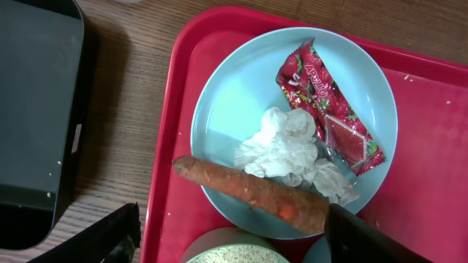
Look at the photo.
1. Sliding the tray at (420, 196) straight sideways out of the frame, which way is the longer trip, left or right?
left
2. From the camera's point of view, which way should the gripper move to reach the orange carrot at (296, 204), right or left?
right
